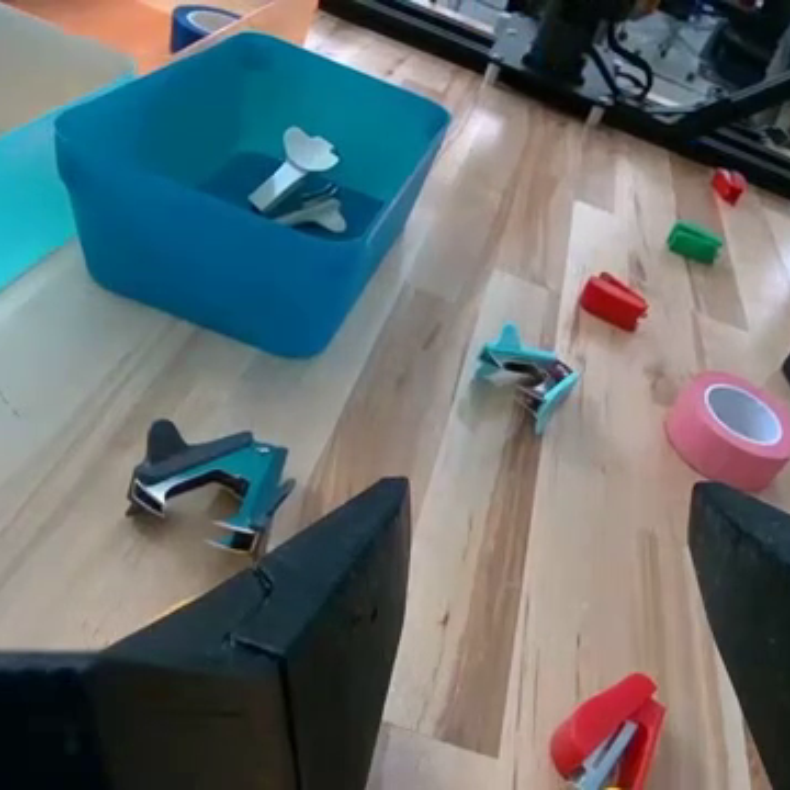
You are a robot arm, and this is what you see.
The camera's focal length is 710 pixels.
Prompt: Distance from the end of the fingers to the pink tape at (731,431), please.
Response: 255 millimetres in a straight line.

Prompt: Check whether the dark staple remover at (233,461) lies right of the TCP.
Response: no

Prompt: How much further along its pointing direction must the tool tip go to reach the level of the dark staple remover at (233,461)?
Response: Roughly 125 millimetres ahead of the tips.

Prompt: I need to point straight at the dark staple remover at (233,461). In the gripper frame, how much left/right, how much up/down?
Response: Move 99 millimetres left and 47 millimetres down.

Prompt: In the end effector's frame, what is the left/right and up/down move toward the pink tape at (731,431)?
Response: Move the gripper 105 millimetres right and 75 millimetres down.

